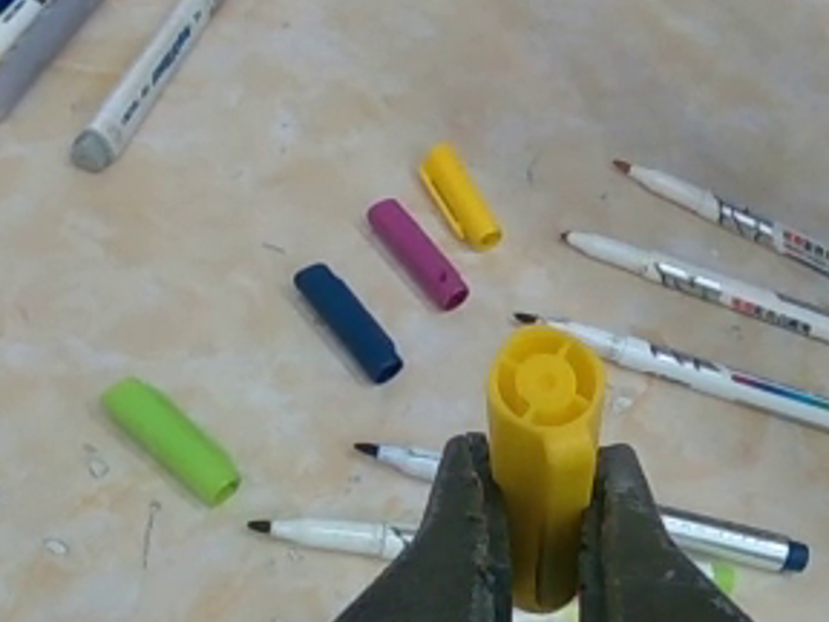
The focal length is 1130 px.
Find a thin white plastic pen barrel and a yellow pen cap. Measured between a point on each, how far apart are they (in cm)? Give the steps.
Thin white plastic pen barrel: pixel (105, 139), depth ~ 34.8 cm
Yellow pen cap: pixel (450, 182), depth ~ 38.1 cm
Offset in the image plane ~ 10.5 cm
Depth offset = 38.1 - 34.8 = 3.3 cm
Straight-line distance = sqrt(offset in the image plane**2 + depth offset**2) = sqrt(10.5**2 + 3.3**2) = 11.0 cm
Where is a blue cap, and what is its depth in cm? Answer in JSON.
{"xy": [358, 332], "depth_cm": 33.2}
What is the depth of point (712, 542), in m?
0.326
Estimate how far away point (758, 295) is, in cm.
39.2
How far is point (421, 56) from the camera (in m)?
0.432
